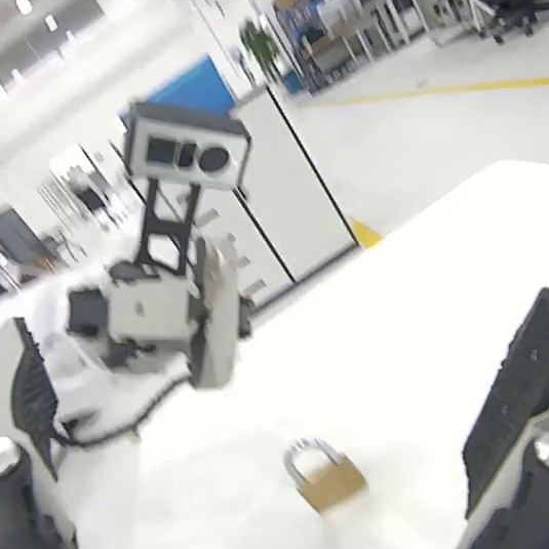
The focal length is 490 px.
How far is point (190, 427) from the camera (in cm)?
57.3
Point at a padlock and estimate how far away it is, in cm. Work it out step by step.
Position in the image: (336, 482)
Endpoints: (296, 485), (346, 456)
Span in pixels = sqrt((346 - 296)^2 + (485 - 456)^2) = 58 px
Actual span ≈ 4.2 cm
Depth = focal length * actual span / span in pixels = 490 * 4.2 / 58 = 35.5 cm
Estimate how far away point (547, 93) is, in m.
2.677
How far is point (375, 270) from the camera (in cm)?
60.6
